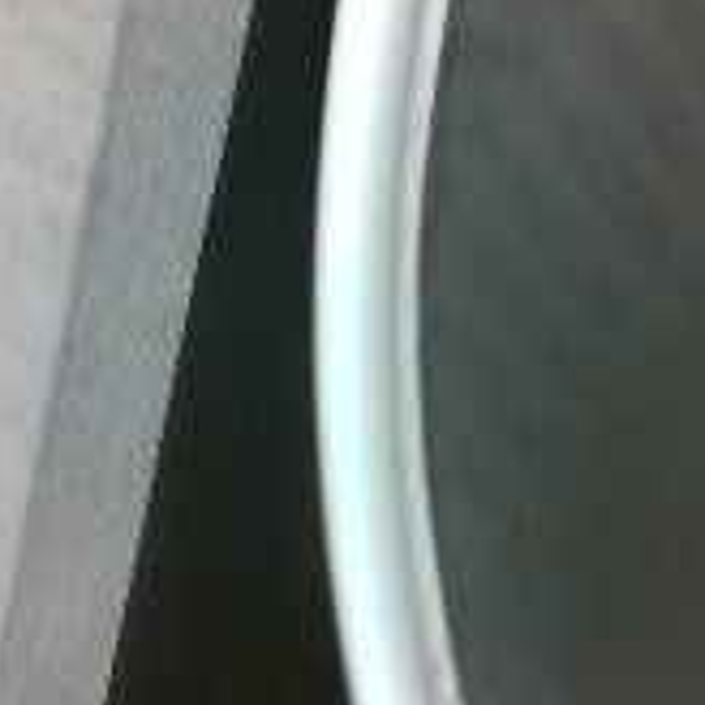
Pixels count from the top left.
From the lens, the point at (406, 634) is about one hundred seventy-eight millimetres away.
Going straight from the point at (401, 668) to the point at (406, 634) covers four millimetres.
The camera is separated from the point at (552, 6) by one hundred sixty-eight millimetres.
The real-world distance between the point at (118, 694) and the point at (165, 105) is approximately one hundred forty millimetres.
Looking at the point at (668, 655) and the point at (118, 694), the camera sits closer to the point at (668, 655).
